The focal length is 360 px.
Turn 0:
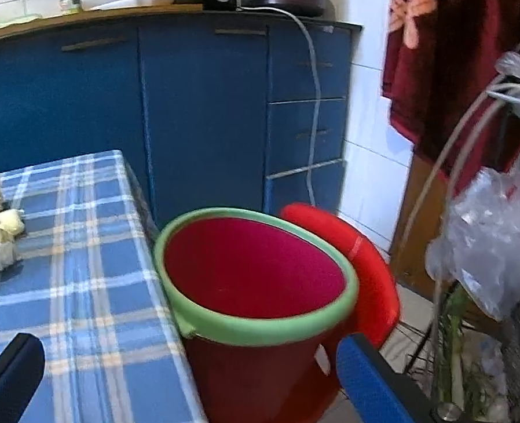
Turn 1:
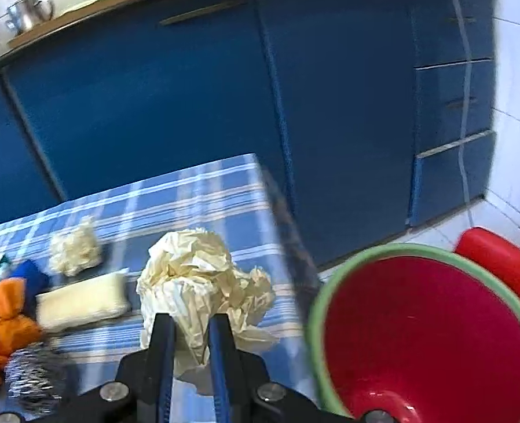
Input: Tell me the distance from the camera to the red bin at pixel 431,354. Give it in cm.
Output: 40.4
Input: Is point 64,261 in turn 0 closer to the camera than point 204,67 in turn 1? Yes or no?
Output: Yes
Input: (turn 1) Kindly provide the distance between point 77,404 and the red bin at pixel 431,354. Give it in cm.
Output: 45.9
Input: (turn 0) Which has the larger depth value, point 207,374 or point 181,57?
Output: point 181,57
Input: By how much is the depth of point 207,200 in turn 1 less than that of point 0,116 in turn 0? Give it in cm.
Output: 19.1
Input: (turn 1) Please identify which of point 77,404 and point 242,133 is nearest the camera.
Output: point 77,404
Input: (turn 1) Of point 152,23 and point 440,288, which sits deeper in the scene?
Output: point 152,23
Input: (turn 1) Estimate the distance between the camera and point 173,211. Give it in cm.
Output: 38.5
